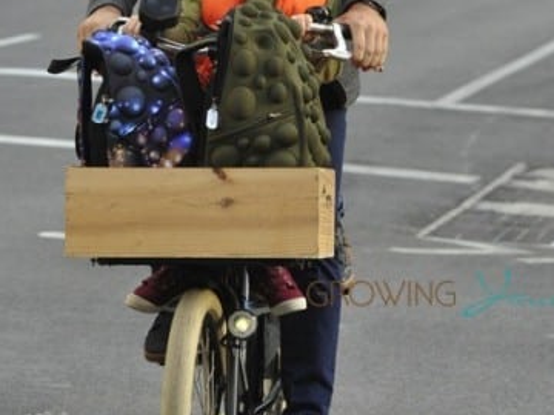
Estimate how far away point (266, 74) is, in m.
5.535
